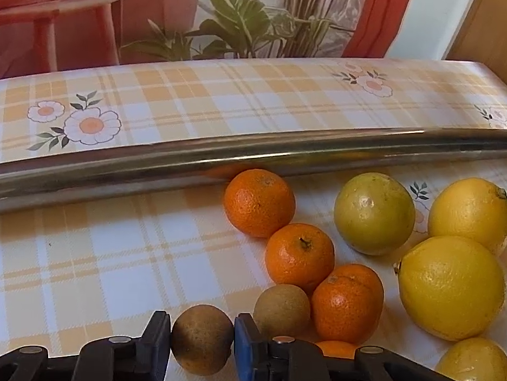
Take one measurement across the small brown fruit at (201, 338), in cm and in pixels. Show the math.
Physical span ~ 2.5 cm
Opposite edges: (195, 374), (208, 304)
Span in the image = sqrt((208 - 195)**2 + (374 - 304)**2) = 71 px
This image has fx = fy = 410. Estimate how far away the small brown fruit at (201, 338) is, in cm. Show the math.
Depth = focal length * physical span / span in the image = 410 * 2.5 / 71 = 14.4 cm
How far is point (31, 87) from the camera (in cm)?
28.5
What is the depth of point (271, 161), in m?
0.226
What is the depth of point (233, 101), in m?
0.299
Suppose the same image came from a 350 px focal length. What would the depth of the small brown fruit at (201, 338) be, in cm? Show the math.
Depth = focal length * physical span / span in the image = 350 * 2.5 / 71 = 12.3 cm
